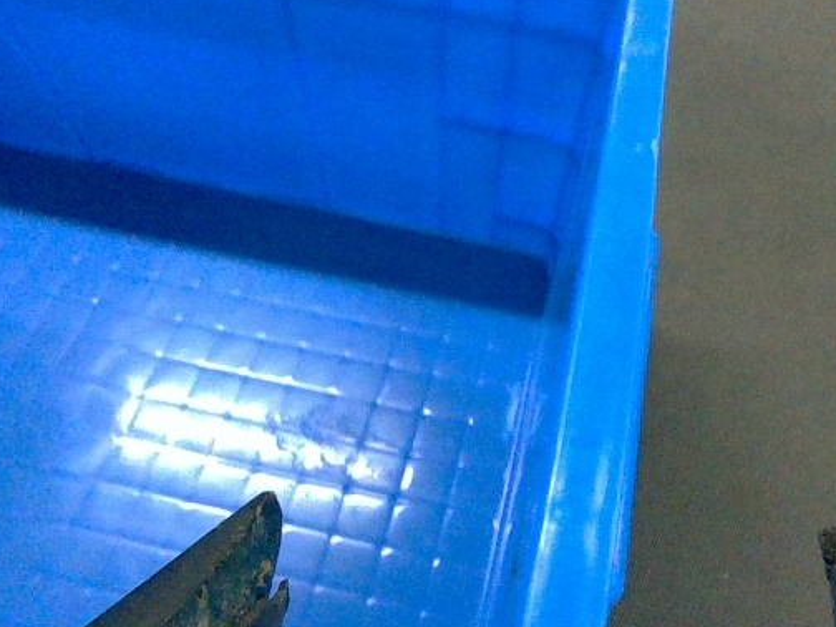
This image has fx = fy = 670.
What is the Euclidean distance from the gripper fingertips to the blue box (centimeters)?

29.7 centimetres

